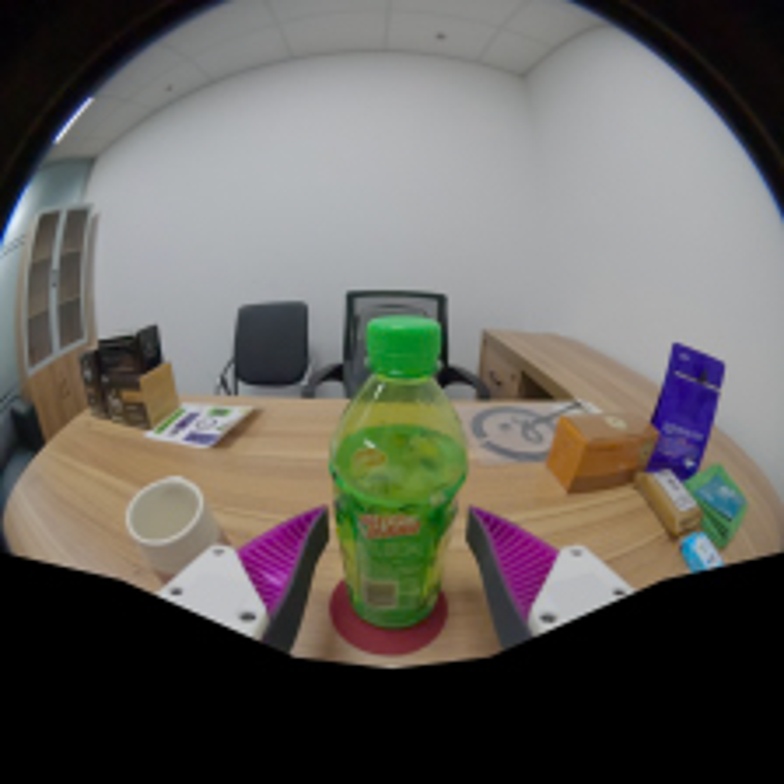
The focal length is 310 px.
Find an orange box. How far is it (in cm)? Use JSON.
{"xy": [596, 449], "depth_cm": 28.2}
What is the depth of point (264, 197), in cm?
124.7
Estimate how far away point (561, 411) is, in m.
0.519
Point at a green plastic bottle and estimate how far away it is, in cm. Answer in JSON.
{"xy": [397, 474], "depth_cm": 10.9}
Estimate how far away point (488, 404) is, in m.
0.545
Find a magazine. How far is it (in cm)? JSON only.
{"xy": [201, 425], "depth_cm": 42.9}
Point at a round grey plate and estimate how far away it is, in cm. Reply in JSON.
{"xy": [519, 428], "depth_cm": 46.1}
